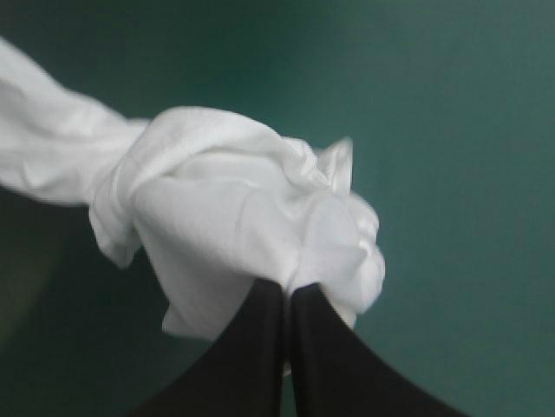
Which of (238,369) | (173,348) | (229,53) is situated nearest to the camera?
(238,369)

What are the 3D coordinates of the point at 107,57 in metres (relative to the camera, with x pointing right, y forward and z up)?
(-0.190, 0.487, 0.147)

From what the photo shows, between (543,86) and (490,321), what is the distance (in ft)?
0.896

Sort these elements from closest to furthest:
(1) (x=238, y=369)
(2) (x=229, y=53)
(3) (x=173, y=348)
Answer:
(1) (x=238, y=369)
(3) (x=173, y=348)
(2) (x=229, y=53)

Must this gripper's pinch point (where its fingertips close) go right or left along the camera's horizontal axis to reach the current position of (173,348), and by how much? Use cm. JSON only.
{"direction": "left", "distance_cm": 9.7}

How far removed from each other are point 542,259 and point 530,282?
28mm

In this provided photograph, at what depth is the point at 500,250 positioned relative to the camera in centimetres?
43.3

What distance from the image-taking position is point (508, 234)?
1.438 feet

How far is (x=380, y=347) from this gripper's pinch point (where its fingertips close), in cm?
31.7

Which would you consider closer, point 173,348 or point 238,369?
point 238,369

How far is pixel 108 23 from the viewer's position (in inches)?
19.71

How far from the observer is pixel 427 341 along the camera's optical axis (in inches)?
15.90

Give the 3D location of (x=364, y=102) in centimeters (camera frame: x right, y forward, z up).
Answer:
(9.8, 48.0, 9.6)

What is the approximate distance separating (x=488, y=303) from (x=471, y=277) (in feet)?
0.091

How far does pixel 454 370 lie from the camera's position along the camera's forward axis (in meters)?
0.396

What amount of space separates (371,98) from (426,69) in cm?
7.5

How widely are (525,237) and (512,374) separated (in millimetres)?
133

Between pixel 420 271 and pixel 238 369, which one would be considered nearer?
pixel 238 369

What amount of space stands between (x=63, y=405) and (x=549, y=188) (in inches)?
20.26

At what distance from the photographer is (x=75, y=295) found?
0.408 metres

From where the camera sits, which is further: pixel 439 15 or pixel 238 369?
pixel 439 15

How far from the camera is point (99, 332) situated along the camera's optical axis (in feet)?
1.309

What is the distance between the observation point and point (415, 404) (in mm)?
61

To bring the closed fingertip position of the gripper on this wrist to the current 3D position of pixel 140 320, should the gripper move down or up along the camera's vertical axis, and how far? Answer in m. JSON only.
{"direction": "down", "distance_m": 0.091}

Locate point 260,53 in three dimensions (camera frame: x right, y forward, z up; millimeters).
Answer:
(-19, 495, 156)

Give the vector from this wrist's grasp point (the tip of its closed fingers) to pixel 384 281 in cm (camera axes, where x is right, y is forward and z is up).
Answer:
(10.4, 29.9, -5.8)

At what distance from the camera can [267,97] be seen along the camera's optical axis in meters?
0.478
